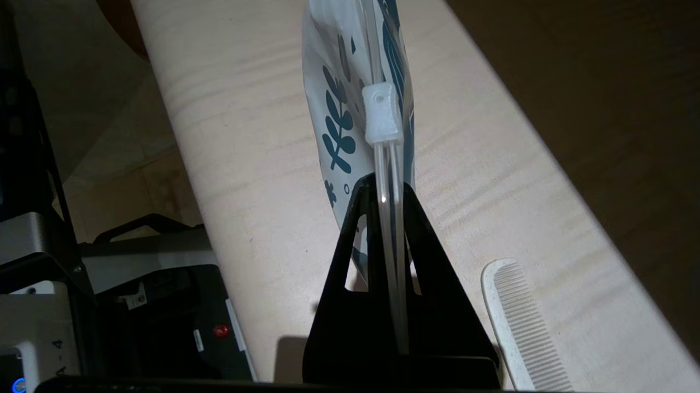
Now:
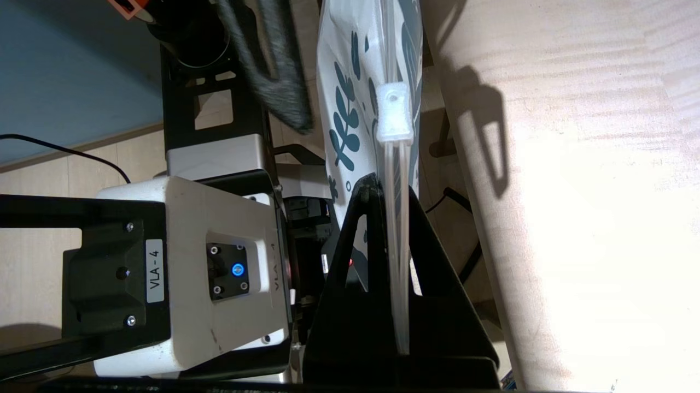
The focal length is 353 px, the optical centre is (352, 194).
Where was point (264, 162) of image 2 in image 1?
[46, 243]
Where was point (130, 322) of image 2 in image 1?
out of view
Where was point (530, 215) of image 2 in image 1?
[240, 243]
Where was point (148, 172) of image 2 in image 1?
out of view
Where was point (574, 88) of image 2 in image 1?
[271, 94]
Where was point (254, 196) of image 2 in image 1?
[32, 288]
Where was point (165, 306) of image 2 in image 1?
out of view
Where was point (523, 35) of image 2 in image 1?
[216, 49]
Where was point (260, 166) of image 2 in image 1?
[40, 249]
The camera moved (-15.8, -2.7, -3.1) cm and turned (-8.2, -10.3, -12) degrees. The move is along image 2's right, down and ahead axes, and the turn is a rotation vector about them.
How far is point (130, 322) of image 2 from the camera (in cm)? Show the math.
Match in image 1: out of view, so can't triangulate
Depth by eye ≈ 22.3 cm
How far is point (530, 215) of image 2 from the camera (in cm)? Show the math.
Match in image 1: (240, 243)
Lens distortion: small
With the camera's turn undone = (240, 243) rotated by (8.2, 10.3, 12) degrees = (305, 175)
Disparity in x = 305 - 530 = -225 px
Pixels from centre = 305 - 352 = -47 px
Depth = (focal length * move right - pixels from centre * move ahead) / disparity = (353 * (-15.8) - (-47) * (-3.1)) / (-225) = (-5577.4 - 145.7) / (-225) = -5723.1 / (-225) = 25.4 cm
